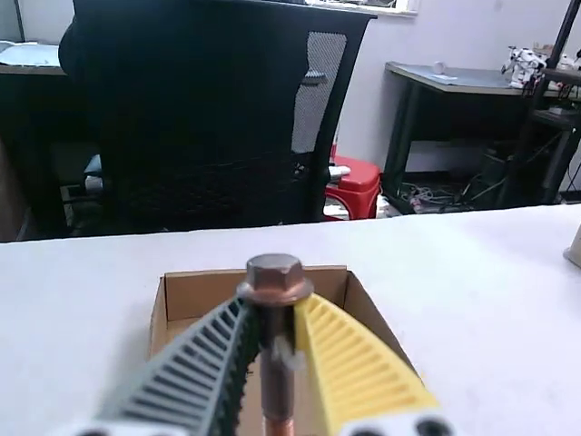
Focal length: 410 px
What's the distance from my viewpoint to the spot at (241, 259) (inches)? Maybe 17.9 inches.
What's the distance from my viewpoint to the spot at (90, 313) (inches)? Maybe 13.2 inches.
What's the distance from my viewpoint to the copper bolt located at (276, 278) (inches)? Maybe 4.4 inches.
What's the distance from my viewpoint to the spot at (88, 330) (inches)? Maybe 12.5 inches.
